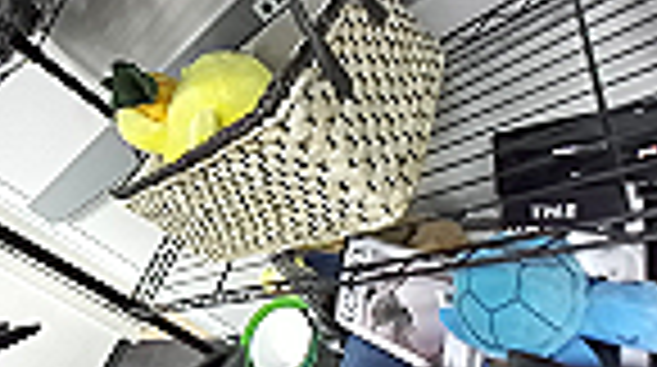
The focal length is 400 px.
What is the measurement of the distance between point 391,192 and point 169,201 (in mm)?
256

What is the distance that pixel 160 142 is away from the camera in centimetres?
54.4

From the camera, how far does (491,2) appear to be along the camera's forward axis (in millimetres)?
552

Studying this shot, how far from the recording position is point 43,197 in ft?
4.237

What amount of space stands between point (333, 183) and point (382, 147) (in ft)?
0.219

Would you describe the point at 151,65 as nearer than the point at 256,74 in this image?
No

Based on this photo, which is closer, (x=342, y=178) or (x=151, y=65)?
(x=342, y=178)

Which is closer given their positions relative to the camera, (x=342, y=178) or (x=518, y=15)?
(x=342, y=178)

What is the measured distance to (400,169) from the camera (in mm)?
405

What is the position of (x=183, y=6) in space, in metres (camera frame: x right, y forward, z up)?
(-0.255, 0.673, 0.310)

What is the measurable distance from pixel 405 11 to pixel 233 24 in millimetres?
289

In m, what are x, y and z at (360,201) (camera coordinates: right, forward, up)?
(0.030, 0.385, -0.017)

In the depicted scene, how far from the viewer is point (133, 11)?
706mm

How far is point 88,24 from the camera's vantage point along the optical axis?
757 mm

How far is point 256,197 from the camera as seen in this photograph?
1.303 ft

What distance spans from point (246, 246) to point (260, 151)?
0.179 metres

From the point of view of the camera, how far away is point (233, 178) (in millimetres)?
382

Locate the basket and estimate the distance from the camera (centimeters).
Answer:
[301,151], 33.9 centimeters
